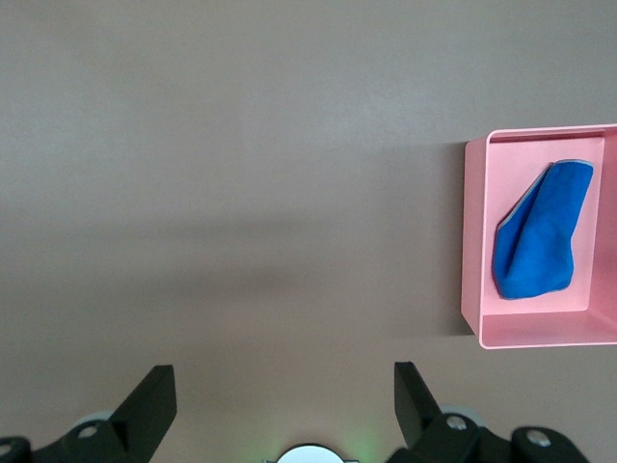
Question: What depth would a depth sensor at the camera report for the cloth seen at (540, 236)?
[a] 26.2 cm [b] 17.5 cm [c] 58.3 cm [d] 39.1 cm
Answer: [c]

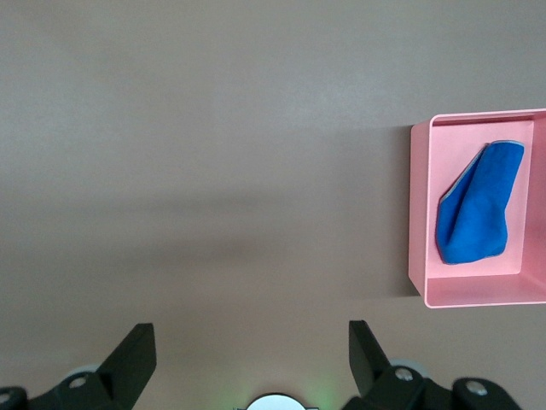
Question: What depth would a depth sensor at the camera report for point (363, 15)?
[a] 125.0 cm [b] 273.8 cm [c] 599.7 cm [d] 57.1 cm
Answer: [d]

